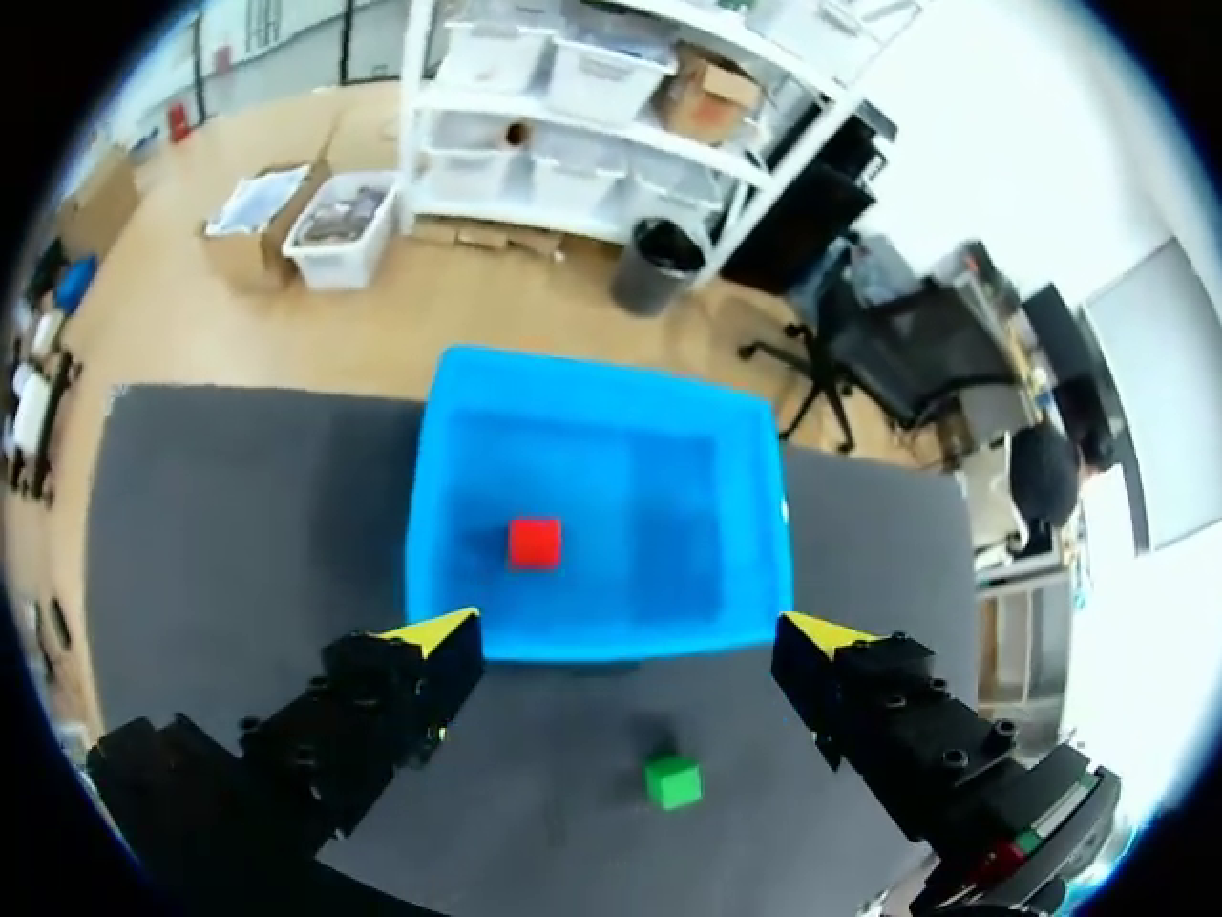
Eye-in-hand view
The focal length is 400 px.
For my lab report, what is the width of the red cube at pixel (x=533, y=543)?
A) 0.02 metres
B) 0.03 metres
B
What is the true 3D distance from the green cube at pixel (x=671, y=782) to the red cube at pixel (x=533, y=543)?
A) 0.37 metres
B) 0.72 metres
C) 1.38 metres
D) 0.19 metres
D
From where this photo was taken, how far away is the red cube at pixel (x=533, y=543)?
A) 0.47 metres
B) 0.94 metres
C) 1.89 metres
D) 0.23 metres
D
